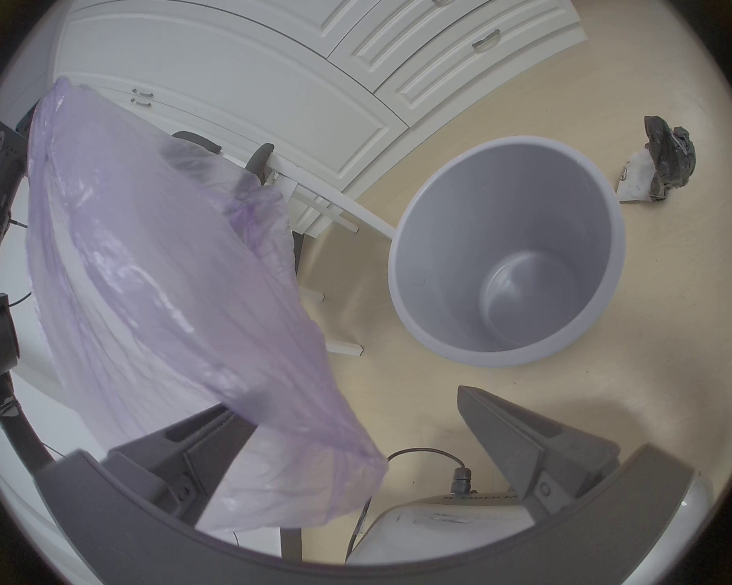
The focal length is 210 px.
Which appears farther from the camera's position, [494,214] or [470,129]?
[470,129]

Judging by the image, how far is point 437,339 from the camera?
0.18 m

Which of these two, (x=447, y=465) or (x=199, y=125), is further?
(x=199, y=125)

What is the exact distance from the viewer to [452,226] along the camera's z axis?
10.71 inches

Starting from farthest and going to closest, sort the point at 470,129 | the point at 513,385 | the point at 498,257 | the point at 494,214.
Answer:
the point at 470,129 → the point at 498,257 → the point at 513,385 → the point at 494,214

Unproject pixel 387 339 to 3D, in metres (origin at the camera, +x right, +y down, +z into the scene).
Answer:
(0.056, 0.124, 0.540)

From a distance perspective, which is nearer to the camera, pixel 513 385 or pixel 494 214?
pixel 494 214

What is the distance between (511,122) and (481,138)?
9.7 cm

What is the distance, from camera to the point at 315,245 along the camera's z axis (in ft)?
3.84

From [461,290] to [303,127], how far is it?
74.9 centimetres

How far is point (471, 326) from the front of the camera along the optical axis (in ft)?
0.99

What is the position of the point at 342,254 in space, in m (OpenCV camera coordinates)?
(-0.102, -0.164, 0.879)

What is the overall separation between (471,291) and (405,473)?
1.360 feet

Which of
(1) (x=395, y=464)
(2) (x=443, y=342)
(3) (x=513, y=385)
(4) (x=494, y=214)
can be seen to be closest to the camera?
(2) (x=443, y=342)

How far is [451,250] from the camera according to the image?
11.60 inches

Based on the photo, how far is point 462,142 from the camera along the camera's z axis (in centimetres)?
51.5

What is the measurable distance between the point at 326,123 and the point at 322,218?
507 millimetres

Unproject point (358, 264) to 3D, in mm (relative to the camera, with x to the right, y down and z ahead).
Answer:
(-29, -101, 754)

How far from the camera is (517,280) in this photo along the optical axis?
1.066 ft

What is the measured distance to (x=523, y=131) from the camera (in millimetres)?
356

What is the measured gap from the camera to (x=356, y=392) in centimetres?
56.3

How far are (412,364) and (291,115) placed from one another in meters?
0.86

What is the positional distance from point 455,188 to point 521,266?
0.21m
